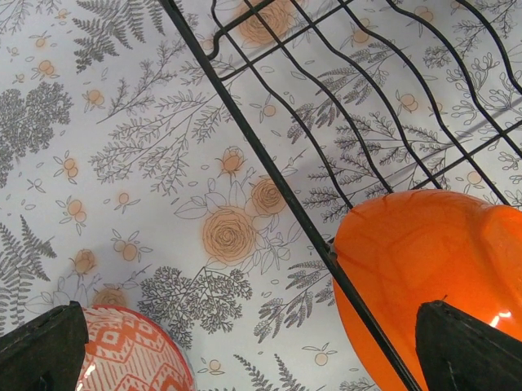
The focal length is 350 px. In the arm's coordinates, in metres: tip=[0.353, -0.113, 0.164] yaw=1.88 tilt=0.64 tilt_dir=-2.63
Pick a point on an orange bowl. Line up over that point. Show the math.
Orange bowl: pixel (457, 277)
Where the gripper would land: (283, 284)
Offset right in the picture ≈ 0.073 m
Offset up in the picture ≈ 0.009 m
Picture right, in the arm's axes = (cos(yaw), sin(yaw)) = (cos(1.88), sin(1.88)) = (-0.304, 0.953)
Picture up, in the arm's axes = (-sin(yaw), cos(yaw)) = (-0.953, -0.304)
Move = offset right * picture right + offset up * picture up = 0.073 * (-0.304, 0.953) + 0.009 * (-0.953, -0.304) = (-0.031, 0.067) m
New position = tip + move = (0.353, -0.113) + (-0.031, 0.067) = (0.322, -0.046) m
Distance to move = sqrt((-0.031)^2 + 0.067^2) = 0.074 m
Lined up before the move (within 0.02 m)? 0.074 >= 0.02, so no
